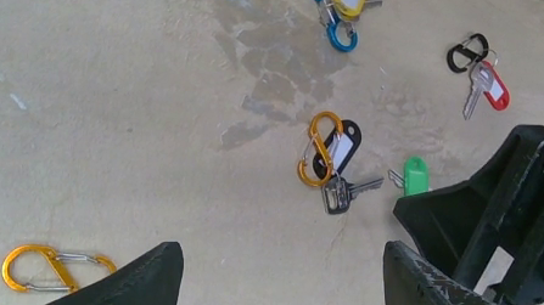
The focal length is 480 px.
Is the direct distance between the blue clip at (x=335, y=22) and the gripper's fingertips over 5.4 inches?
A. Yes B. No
A

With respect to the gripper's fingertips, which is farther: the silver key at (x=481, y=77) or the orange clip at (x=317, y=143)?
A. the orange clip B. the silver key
B

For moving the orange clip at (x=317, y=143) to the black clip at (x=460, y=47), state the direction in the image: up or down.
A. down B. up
B

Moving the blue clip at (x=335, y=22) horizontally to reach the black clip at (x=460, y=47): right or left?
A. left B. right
B

